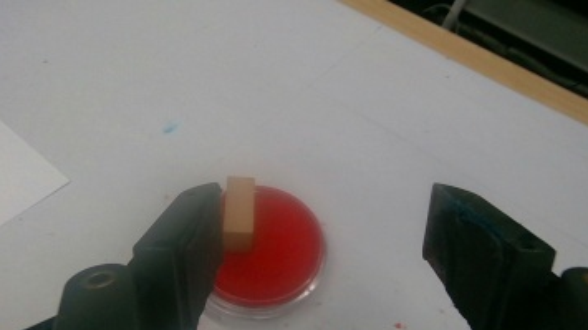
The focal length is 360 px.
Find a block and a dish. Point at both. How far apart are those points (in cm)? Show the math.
Block: at (239, 213), depth ≈ 18.3 cm
Dish: at (280, 249), depth ≈ 20.1 cm
Offset in the image plane ≈ 2.9 cm
Depth offset = 20.1 - 18.3 = 1.8 cm
Distance = √(offset in the image plane² + depth offset²) = √(2.9² + 1.8²) = 3.4 cm
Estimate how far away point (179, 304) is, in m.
0.07
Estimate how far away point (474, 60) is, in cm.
41.0
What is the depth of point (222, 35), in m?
0.33
